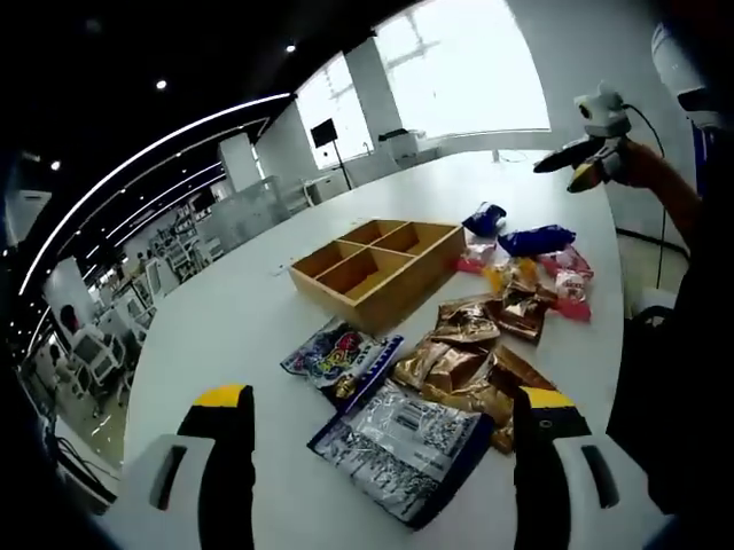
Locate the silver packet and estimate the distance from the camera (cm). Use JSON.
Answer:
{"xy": [401, 447], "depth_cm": 12.8}

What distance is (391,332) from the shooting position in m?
0.254

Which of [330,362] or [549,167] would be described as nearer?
[330,362]

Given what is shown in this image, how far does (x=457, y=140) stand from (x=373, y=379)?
2.718 metres

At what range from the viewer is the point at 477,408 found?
14.1 cm

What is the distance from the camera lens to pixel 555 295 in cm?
19.4

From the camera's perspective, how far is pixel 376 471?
118 millimetres

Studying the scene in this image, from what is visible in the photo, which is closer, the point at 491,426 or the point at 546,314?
the point at 491,426

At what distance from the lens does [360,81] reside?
2451mm

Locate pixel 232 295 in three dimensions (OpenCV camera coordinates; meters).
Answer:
(-0.342, 0.038, 0.481)

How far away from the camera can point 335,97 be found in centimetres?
294.9

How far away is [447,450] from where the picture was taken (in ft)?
0.376

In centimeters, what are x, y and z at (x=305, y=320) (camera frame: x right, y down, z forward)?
(-10.3, 5.8, 31.8)

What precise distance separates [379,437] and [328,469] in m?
0.052

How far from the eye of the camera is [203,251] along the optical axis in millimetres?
2306

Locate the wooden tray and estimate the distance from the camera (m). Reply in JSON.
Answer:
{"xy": [373, 268], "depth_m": 0.358}

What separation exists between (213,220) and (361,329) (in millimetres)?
1324

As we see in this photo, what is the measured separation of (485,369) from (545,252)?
0.203 meters

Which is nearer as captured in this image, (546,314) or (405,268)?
(546,314)
